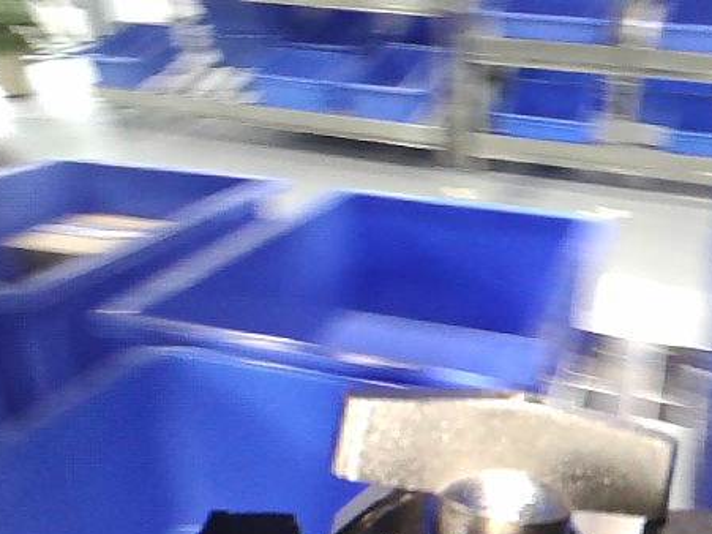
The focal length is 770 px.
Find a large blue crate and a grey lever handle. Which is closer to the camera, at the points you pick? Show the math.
Large blue crate: at (431, 293), depth ≈ 93.4 cm
Grey lever handle: at (417, 441), depth ≈ 10.7 cm
Compare the depths: 10.7 < 93.4
Closer to the camera: grey lever handle
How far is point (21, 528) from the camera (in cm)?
45.6
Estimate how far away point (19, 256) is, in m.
0.967
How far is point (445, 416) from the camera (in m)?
0.108
